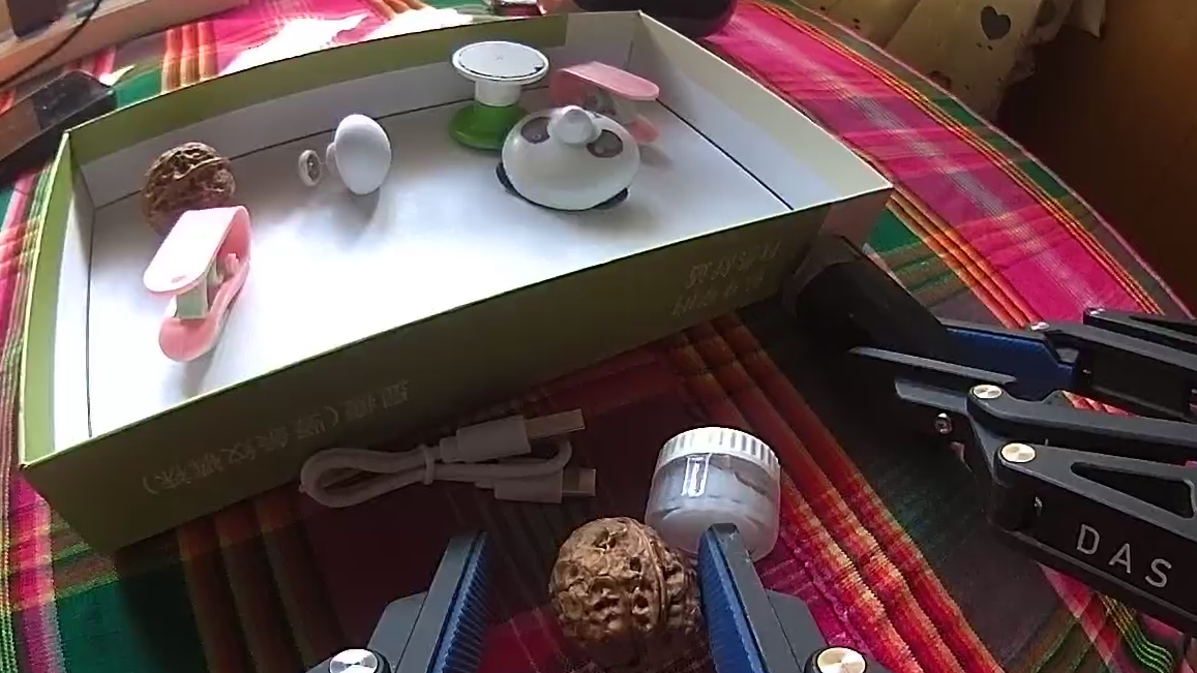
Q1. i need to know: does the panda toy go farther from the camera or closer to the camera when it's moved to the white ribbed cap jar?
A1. closer

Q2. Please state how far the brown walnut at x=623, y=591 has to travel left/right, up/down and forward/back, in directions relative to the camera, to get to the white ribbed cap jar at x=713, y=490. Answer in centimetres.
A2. 1.8 to the right, 1.5 up, 1.3 forward

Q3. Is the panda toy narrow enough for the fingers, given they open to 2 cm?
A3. No.

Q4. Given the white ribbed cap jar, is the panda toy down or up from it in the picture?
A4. up

